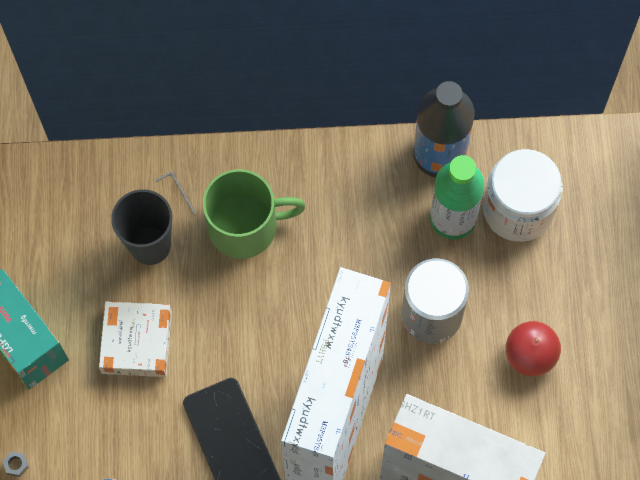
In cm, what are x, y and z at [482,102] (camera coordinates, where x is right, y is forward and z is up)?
(26.8, 289.5, 22.7)

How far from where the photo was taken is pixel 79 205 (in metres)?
2.166

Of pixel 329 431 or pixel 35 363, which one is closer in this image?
pixel 329 431

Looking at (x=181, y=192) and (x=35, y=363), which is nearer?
(x=35, y=363)

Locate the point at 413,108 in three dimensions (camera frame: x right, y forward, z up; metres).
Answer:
(0.155, 2.904, 0.218)

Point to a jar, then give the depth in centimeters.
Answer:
[522,195], 206.2 centimeters

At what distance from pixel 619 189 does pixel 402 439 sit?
0.498 metres

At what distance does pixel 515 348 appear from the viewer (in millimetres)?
2050

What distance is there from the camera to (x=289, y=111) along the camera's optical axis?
288.9 centimetres

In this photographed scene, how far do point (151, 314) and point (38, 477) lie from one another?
0.232 meters

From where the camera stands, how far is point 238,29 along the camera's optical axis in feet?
8.485

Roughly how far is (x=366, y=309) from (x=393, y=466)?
235 millimetres

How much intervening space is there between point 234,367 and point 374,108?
900 mm

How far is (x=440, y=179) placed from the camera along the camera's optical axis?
6.673 feet

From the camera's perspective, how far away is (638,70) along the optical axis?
3129 mm

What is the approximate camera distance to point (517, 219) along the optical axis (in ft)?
6.798

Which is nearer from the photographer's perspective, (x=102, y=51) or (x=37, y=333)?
(x=37, y=333)

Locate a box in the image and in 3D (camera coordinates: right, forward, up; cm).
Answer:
(135, 339), at (-21.9, 207.9, -11.8)

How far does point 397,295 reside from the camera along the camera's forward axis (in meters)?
2.126
